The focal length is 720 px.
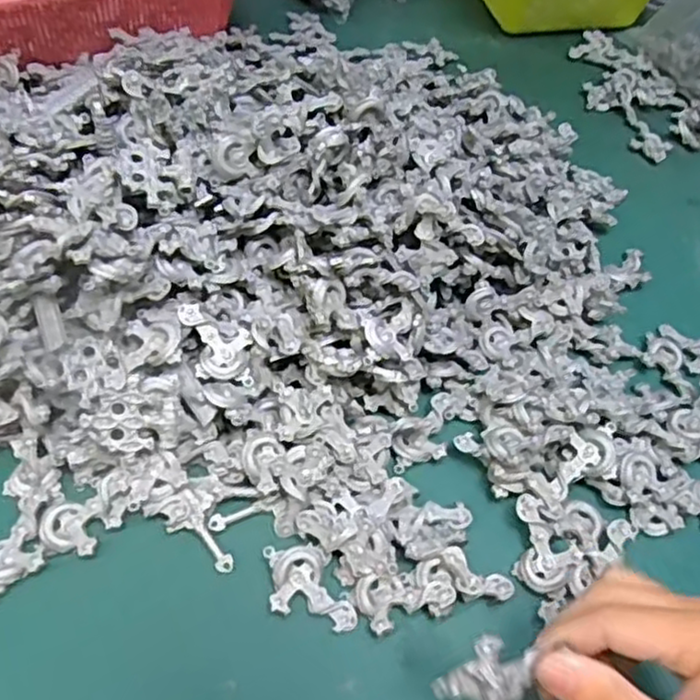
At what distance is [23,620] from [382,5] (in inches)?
23.09

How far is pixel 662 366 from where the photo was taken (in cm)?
43.0

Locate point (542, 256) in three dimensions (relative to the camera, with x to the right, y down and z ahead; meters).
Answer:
(0.116, -0.056, 0.423)

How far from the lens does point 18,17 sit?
22.88 inches

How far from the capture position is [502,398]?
1.265ft

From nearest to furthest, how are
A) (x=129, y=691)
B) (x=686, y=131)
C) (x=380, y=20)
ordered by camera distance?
(x=129, y=691) → (x=686, y=131) → (x=380, y=20)

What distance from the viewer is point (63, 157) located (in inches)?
15.14

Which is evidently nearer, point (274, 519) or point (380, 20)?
point (274, 519)

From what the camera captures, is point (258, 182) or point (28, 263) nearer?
point (28, 263)

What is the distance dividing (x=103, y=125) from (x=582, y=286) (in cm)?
29.2

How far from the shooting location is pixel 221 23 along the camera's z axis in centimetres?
59.9

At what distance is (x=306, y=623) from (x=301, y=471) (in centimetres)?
6.7

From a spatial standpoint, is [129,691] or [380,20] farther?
[380,20]

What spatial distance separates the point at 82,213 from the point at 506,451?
0.792ft

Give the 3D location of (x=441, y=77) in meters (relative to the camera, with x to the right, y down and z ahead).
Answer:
(0.077, -0.229, 0.591)

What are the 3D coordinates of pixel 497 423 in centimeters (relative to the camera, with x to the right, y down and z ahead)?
(8.0, 3.9, 38.9)

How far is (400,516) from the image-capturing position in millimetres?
363

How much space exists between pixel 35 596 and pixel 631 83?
58.2 cm

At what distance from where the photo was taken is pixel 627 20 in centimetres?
67.2

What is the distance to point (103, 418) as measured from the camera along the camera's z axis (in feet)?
1.165

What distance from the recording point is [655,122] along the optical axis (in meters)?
0.589

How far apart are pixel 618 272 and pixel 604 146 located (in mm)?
153

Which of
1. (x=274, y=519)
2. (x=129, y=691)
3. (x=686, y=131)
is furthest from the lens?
(x=686, y=131)
